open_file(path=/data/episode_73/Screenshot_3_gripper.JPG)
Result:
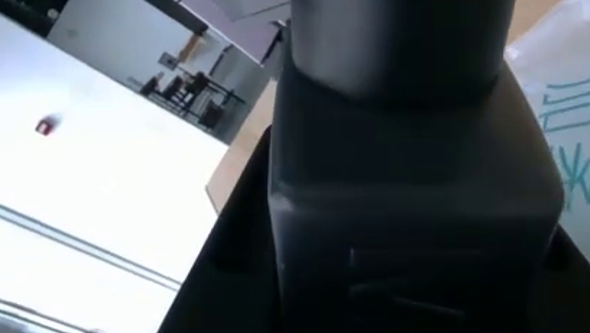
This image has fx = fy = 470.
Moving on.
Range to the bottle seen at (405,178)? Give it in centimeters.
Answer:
5.8
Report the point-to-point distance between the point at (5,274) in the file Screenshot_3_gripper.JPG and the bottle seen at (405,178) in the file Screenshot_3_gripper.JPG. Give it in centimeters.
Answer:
372.6
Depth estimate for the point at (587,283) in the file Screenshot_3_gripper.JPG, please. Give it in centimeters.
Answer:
7.5
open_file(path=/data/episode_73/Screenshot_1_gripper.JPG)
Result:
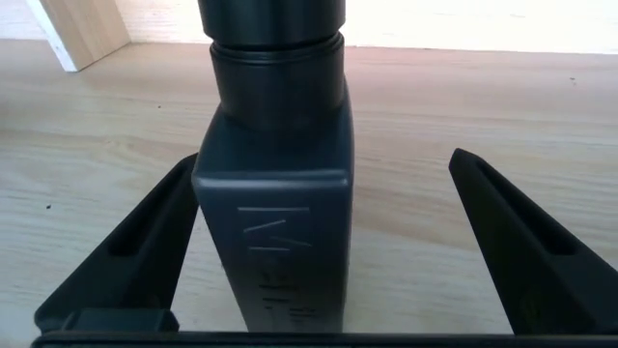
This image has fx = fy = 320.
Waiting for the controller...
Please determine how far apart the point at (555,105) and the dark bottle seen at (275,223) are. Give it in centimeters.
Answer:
30.9
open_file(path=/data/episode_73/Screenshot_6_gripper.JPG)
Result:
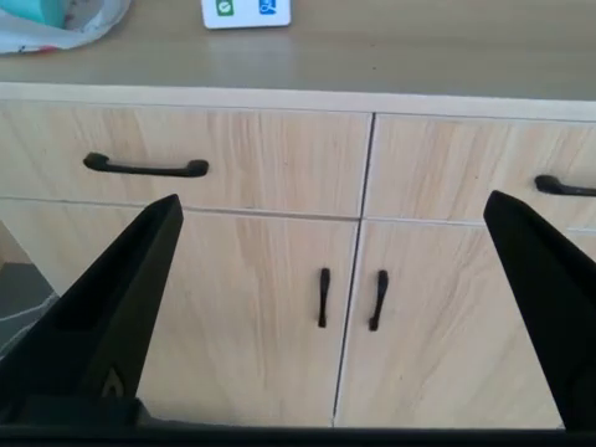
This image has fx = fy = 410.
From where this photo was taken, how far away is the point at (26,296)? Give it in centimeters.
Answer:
132.5
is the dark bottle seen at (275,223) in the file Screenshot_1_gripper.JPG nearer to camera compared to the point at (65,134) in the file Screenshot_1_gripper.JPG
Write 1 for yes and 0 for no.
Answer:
1
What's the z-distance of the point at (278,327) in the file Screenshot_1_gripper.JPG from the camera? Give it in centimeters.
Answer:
10.8
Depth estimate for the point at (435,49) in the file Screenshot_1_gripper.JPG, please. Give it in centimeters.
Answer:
37.5
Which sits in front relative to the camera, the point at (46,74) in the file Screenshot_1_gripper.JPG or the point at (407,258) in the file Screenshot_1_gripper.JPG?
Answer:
point at (407,258) in the file Screenshot_1_gripper.JPG
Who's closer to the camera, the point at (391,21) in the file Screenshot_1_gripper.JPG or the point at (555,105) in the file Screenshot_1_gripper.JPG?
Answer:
point at (555,105) in the file Screenshot_1_gripper.JPG
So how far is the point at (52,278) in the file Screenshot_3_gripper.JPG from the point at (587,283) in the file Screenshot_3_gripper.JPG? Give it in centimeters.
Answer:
368.7
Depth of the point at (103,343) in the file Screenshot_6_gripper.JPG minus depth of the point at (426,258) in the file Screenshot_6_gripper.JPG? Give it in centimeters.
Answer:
-45.6
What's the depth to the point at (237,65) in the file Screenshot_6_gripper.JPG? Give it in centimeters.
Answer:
40.3
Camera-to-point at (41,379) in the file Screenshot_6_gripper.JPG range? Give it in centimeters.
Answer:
6.5
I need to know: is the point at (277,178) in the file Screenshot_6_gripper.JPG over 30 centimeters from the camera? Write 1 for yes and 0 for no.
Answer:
1
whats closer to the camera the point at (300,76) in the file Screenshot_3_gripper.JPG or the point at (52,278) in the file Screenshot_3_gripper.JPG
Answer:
point at (300,76) in the file Screenshot_3_gripper.JPG
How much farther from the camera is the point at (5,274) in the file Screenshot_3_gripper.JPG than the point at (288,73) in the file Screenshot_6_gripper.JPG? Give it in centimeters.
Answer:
283.4
